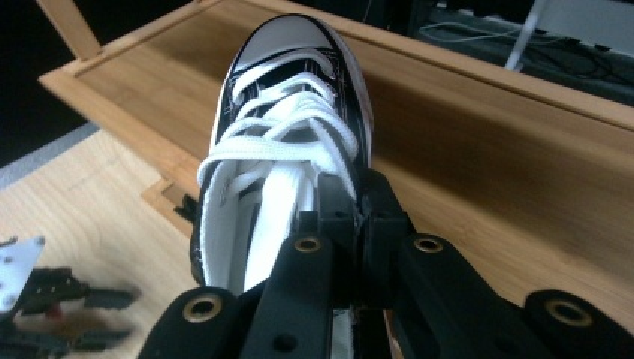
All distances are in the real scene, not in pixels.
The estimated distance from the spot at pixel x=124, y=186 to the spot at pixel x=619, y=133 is 52.4 cm.
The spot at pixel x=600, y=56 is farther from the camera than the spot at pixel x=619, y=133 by 134.1 cm.
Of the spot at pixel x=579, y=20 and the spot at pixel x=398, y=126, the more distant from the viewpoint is the spot at pixel x=579, y=20.
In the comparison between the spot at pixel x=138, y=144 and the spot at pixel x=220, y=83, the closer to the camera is the spot at pixel x=138, y=144.
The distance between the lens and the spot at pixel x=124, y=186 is 44.9 cm.
